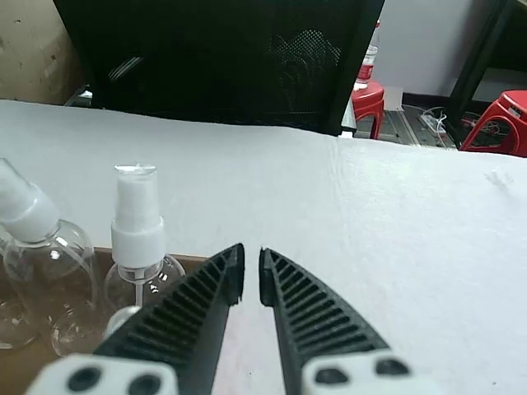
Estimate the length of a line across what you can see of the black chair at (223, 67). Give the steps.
True size ≈ 44.3 cm
Opposite edges: (84, 67), (360, 67)
Size in the image = 360 − 84 = 276 px
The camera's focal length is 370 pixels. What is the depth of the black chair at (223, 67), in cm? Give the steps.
Distance = focal length × true size / size in the image = 370 × 44.3 / 276 = 59.4 cm
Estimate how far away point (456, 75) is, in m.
2.129
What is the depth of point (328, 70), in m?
0.578
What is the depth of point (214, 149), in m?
0.433
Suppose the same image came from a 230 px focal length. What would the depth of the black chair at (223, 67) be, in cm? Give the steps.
Distance = focal length × true size / size in the image = 230 × 44.3 / 276 = 36.9 cm
